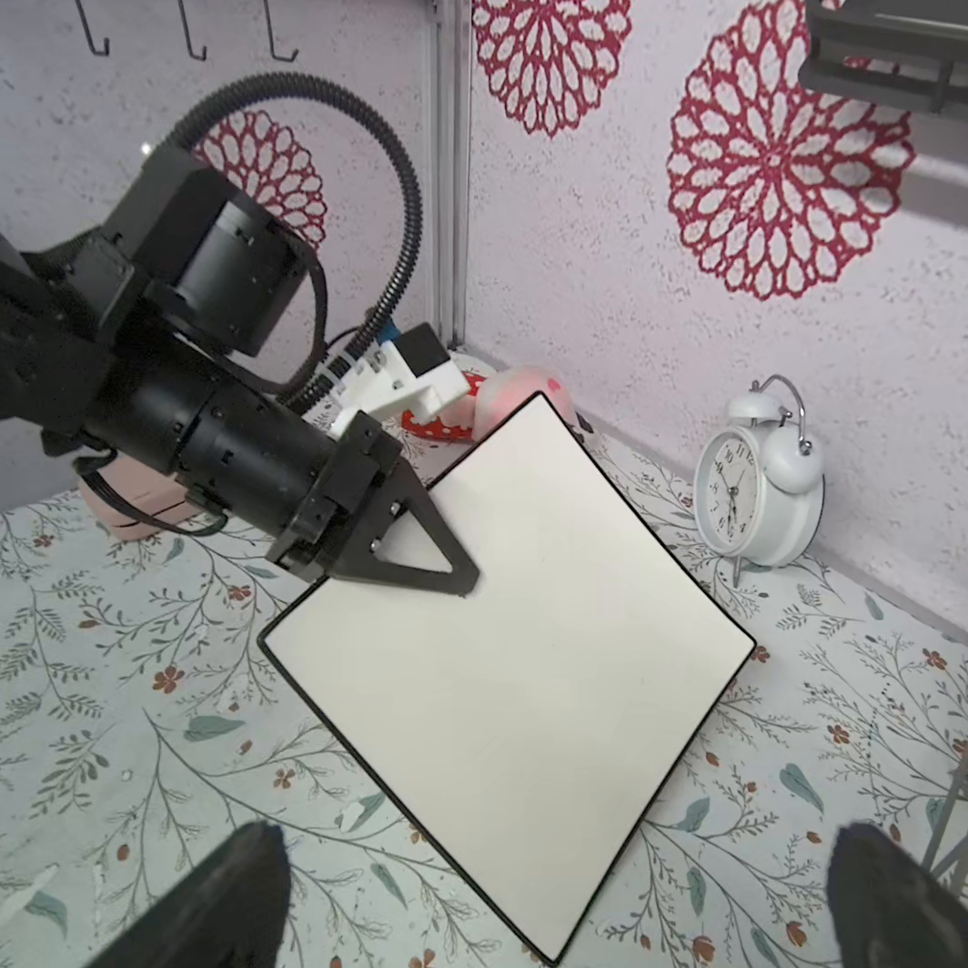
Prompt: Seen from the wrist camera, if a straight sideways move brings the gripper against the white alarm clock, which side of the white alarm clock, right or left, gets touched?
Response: Left

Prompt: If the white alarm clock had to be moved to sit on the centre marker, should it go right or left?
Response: Left

